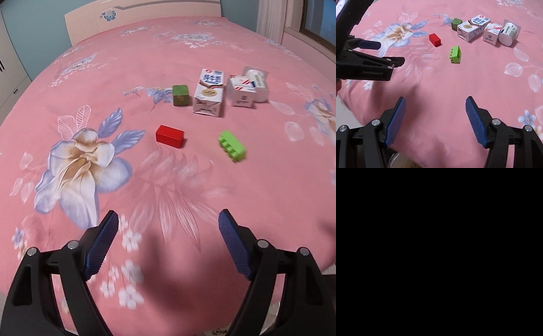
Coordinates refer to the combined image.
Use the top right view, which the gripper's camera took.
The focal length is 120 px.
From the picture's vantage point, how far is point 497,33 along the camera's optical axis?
283 mm

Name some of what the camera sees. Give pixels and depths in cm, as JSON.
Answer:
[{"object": "toppled cup", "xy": [509, 32], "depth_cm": 27.7}]

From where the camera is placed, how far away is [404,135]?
21.3 centimetres

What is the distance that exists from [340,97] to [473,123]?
428 mm

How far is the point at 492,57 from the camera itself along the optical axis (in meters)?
0.288

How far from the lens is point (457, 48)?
285 mm

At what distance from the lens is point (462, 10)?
1.474ft

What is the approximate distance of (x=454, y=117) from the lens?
0.213 meters

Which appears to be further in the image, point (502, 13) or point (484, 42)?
point (502, 13)

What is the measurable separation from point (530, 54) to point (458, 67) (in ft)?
0.780

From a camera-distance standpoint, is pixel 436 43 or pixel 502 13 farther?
pixel 502 13

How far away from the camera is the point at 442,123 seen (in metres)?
0.209

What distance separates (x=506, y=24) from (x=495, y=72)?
0.575ft

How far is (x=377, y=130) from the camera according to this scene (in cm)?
7.2

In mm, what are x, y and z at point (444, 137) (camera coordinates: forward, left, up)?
(196, -8, -96)

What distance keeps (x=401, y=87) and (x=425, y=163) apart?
0.177 metres

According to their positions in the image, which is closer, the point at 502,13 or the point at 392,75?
the point at 392,75

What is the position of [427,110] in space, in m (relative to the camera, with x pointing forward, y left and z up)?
(0.224, 0.023, -0.053)
